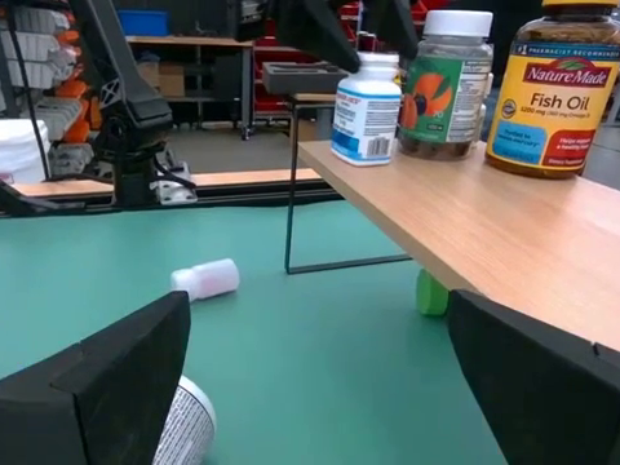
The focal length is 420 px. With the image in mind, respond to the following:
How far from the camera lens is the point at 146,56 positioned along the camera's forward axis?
3834 millimetres

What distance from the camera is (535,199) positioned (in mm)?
296

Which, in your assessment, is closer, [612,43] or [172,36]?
[612,43]

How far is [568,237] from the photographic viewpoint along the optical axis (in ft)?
0.80

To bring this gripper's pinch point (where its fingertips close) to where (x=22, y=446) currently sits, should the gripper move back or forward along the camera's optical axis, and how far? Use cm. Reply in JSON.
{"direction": "back", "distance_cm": 6.4}

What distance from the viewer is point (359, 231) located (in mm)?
564

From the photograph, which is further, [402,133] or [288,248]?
[288,248]

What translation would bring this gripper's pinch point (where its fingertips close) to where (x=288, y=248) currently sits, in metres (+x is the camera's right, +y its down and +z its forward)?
(-0.026, -0.002, 0.341)

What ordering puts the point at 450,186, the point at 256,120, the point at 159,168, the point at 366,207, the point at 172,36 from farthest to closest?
the point at 256,120 > the point at 172,36 > the point at 159,168 > the point at 450,186 > the point at 366,207

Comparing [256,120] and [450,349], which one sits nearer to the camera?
[450,349]

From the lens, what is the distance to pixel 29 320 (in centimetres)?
35.0

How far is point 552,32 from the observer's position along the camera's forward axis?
30.2cm

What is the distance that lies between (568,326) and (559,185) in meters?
0.20

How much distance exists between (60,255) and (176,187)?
0.19m

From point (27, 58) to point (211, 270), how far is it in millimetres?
2446

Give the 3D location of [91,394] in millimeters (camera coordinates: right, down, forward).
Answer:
(-33, 24, 59)

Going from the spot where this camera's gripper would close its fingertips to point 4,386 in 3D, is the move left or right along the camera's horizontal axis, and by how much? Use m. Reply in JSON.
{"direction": "left", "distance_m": 0.045}

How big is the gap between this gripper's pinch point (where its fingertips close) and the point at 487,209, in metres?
0.20

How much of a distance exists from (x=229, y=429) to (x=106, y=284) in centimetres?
21.6

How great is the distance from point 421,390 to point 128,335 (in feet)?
0.98

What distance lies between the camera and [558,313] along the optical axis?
0.18 metres

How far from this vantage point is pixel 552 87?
31.1cm

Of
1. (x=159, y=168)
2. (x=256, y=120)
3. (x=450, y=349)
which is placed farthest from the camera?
(x=256, y=120)

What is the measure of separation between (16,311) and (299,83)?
2.09 metres

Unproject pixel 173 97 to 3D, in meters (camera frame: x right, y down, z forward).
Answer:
(-1.357, -1.341, 4.046)

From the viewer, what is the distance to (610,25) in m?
0.30

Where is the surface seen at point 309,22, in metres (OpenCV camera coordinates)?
(-0.001, -0.162, 0.322)
